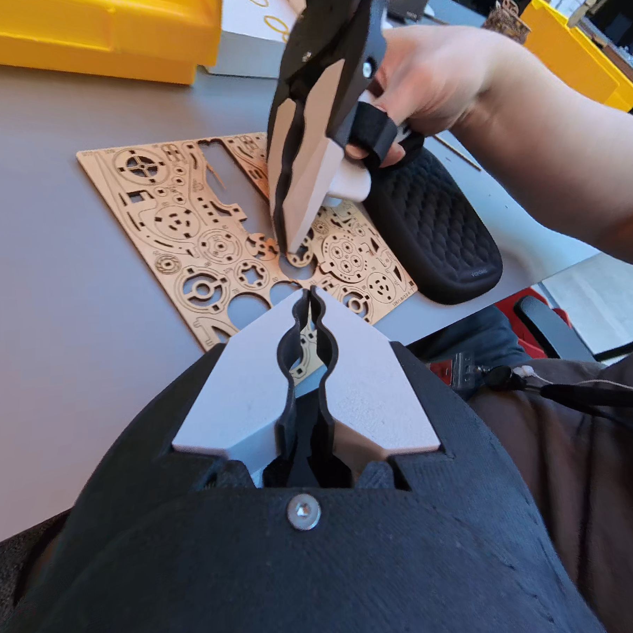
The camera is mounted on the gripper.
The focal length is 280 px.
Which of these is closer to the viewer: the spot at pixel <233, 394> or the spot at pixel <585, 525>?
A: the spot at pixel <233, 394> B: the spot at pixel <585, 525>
A
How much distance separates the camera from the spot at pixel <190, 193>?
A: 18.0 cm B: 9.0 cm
A
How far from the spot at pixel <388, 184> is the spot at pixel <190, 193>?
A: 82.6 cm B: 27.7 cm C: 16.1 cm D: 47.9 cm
C
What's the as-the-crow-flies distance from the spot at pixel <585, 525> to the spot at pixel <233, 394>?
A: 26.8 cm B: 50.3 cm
A
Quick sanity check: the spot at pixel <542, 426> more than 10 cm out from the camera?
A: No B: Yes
B
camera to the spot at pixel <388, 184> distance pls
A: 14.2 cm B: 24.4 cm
B
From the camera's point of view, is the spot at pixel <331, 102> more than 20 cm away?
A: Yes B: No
B
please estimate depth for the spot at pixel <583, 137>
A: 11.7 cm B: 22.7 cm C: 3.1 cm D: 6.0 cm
B
